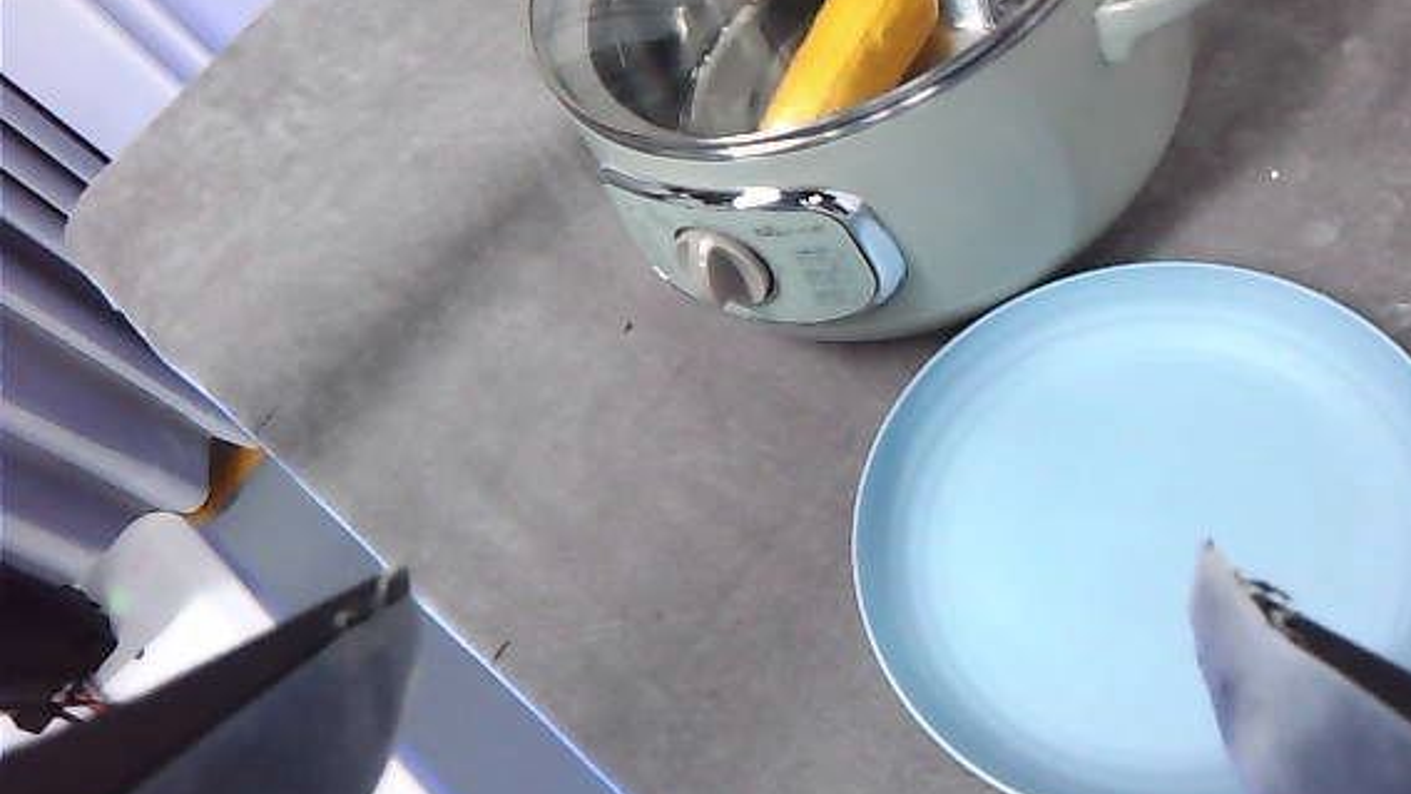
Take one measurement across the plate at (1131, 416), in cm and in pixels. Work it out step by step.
Physical size ≈ 19.8 cm
Edges: (914, 713), (1409, 360)
Apparent size = sqrt((1409 - 914)^2 + (713 - 360)^2) = 608 px
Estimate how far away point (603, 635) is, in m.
0.450
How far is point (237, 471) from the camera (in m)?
1.651
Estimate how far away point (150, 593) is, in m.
0.554
